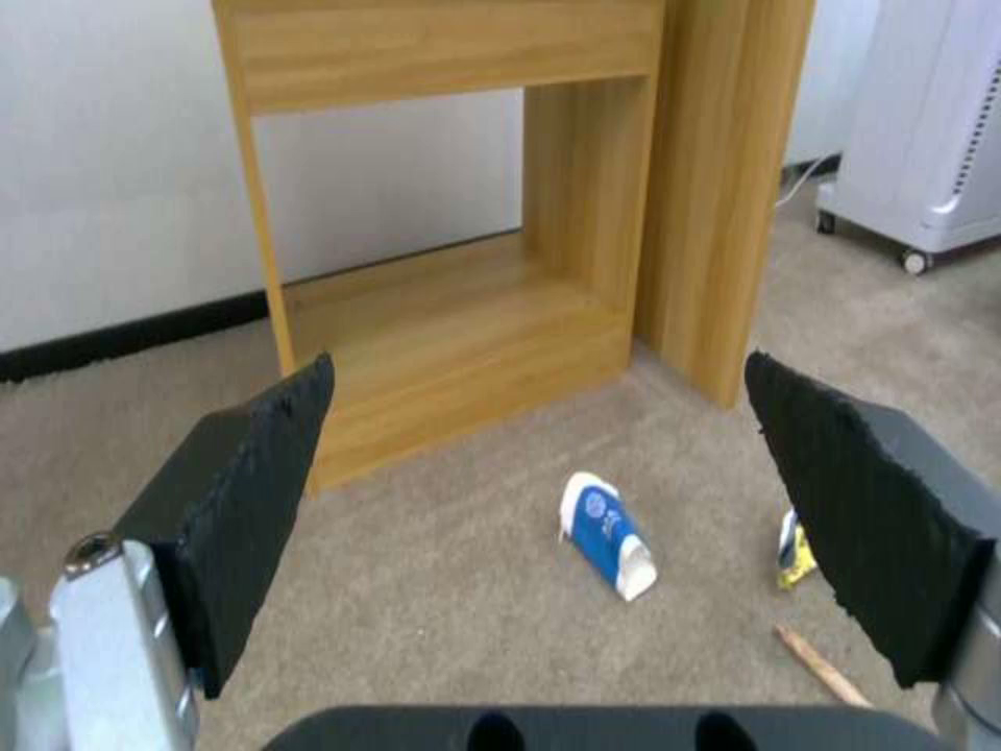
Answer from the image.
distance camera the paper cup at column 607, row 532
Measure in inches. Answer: 22.9 in
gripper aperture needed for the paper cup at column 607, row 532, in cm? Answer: 7.1 cm
